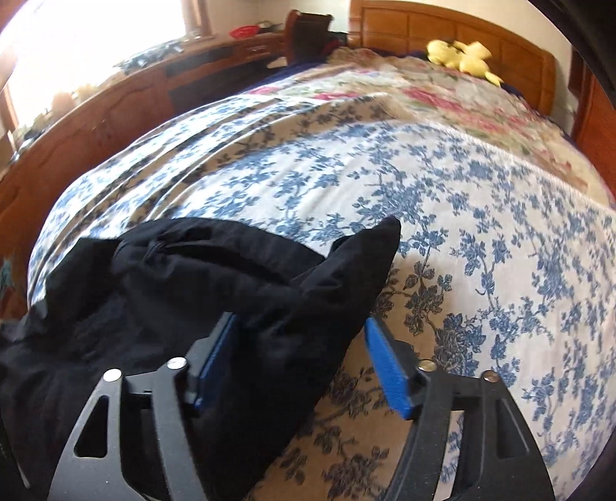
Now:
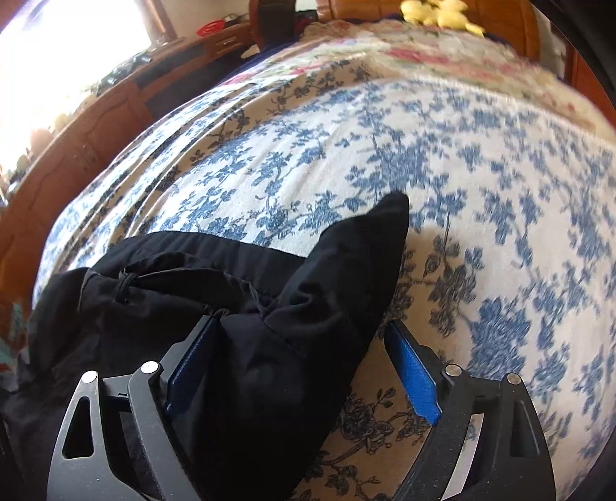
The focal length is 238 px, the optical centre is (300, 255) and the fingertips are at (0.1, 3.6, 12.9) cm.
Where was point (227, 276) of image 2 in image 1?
[254, 258]
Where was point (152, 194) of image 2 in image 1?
[178, 185]
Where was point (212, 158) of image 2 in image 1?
[238, 165]
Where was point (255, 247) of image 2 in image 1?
[282, 239]
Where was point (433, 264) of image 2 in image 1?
[411, 282]
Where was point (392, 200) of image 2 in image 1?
[392, 222]
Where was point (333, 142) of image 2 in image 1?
[346, 173]
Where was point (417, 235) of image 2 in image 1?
[402, 259]
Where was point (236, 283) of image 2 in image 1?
[262, 264]
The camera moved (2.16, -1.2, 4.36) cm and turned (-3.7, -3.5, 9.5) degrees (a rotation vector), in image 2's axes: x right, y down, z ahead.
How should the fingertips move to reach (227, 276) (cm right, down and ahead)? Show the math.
Match in image 1: (254, 258)
Lens distortion: small
With the camera's turn undone = (254, 258) rotated by (3.7, 3.5, -9.5) degrees = (269, 249)
Disparity in x = 269 - 227 = 42 px
Pixels from centre = 269 - 300 = -31 px
Depth = (focal length × move right - pixels from centre × move ahead) / disparity = (238 × 2.16 - (-31) × 4.36) / 42 = (514.08 - (-135.16)) / 42 = 649.24 / 42 = 15.5 cm
Right of the camera ≈ -5.0 cm
Down from the camera ≈ 1.5 cm
Offset = (right, down, depth) - fingertips = (-5.0, 1.5, 15.5) - (0.1, 3.6, 12.9) = (-5.1, -2.1, 2.6) cm
Between the fingers? no
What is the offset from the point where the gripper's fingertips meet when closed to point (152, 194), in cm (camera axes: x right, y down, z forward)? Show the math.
Match in image 1: (178, 185)
Lens distortion: too large to triangulate
Depth by eye ≈ 26.2 cm
Right of the camera ≈ -19.6 cm
Down from the camera ≈ -7.9 cm
Offset = (right, down, depth) - fingertips = (-19.6, -7.9, 26.2) - (0.1, 3.6, 12.9) = (-19.7, -11.5, 13.3) cm
Between the fingers? no
